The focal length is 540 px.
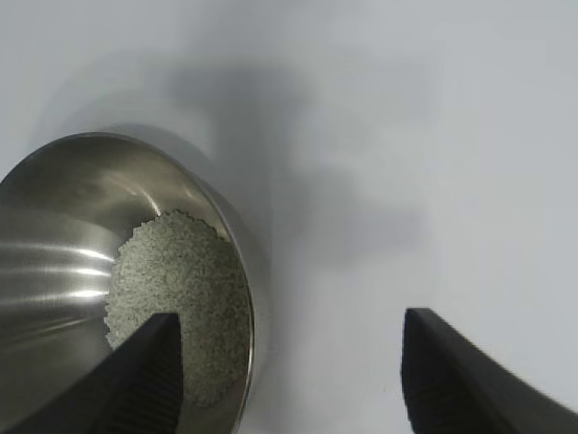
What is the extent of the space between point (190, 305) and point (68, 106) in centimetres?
17.6

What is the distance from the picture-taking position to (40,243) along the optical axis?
1.047ft

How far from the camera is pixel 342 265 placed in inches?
12.39

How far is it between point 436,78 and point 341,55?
0.191ft

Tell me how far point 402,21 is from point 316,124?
77 millimetres

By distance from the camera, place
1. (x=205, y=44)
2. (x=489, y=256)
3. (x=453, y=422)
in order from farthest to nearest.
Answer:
(x=205, y=44), (x=489, y=256), (x=453, y=422)

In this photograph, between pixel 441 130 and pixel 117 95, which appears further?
pixel 117 95

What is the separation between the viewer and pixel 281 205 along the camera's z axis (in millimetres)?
330

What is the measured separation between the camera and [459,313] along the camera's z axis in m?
0.29

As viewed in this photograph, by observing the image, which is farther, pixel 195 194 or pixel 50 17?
pixel 50 17

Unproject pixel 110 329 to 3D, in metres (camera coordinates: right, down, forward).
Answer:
(-0.116, 0.073, 0.350)

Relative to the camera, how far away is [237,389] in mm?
305

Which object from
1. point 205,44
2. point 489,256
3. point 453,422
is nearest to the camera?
point 453,422

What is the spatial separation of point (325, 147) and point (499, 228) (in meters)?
0.11

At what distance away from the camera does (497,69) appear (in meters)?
0.30

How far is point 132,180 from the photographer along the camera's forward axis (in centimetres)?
32.8

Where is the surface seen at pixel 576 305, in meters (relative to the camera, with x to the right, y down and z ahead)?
(0.143, 0.044, 0.273)

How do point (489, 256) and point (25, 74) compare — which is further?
point (25, 74)

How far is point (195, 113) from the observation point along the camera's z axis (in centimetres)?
35.5

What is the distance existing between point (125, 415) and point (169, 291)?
26.5 cm

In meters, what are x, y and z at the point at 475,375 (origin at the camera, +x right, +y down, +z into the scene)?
(0.030, 0.026, 0.089)

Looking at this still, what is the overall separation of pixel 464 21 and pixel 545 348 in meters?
0.18

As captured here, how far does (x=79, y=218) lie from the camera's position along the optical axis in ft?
1.08
